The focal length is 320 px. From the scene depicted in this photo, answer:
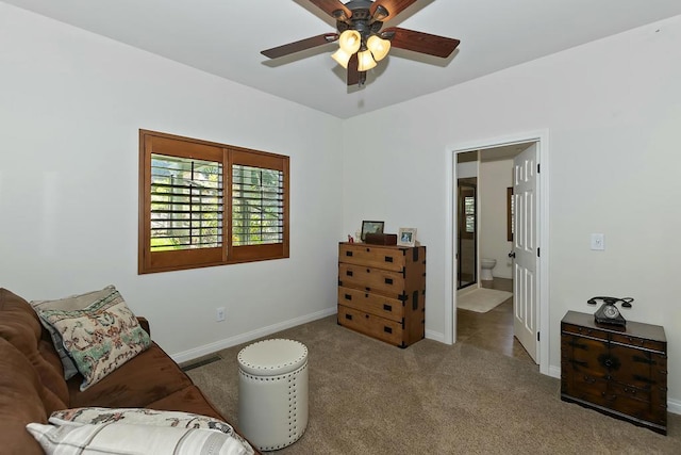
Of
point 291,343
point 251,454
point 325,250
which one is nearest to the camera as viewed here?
point 251,454

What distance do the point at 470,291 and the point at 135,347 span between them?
5095 millimetres

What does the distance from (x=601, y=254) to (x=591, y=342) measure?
681 mm

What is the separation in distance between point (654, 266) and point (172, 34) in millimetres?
3810

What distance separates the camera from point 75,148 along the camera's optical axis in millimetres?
2346

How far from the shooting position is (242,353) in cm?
192

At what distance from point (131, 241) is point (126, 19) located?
1610 mm

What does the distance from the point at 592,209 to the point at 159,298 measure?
140 inches

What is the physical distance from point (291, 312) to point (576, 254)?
111 inches

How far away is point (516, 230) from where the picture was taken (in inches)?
136

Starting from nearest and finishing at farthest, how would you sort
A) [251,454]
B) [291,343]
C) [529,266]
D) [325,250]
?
[251,454], [291,343], [529,266], [325,250]

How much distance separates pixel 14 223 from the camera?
2127 mm

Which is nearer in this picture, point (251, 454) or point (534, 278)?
point (251, 454)

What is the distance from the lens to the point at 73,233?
235cm

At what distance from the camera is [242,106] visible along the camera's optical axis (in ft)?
10.7

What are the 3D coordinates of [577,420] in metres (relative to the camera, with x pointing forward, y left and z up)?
(2.05, -1.51, -1.23)

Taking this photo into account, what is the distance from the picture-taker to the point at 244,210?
3.31m

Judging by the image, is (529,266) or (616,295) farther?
(529,266)

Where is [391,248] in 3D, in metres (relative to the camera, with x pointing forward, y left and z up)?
(3.30, -0.52, -0.22)

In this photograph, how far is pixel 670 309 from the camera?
85.1 inches

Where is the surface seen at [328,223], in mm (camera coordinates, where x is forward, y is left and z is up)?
(4164, 158, 55)

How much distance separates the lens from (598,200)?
241cm

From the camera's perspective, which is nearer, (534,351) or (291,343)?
(291,343)
